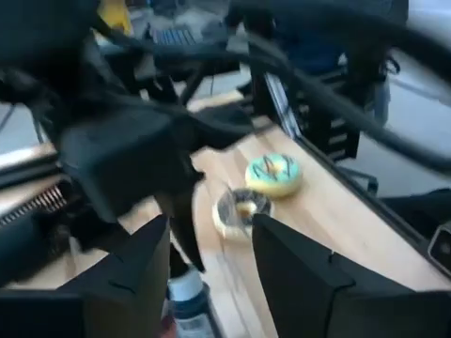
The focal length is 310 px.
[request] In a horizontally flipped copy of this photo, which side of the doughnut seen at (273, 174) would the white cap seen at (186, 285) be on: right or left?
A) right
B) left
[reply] A
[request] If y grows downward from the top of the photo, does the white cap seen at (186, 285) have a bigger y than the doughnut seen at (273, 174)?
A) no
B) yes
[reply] B
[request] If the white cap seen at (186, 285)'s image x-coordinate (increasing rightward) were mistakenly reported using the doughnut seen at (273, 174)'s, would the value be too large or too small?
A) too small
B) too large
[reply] B
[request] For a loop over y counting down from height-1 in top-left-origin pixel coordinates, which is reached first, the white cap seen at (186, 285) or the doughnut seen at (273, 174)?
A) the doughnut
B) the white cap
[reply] B
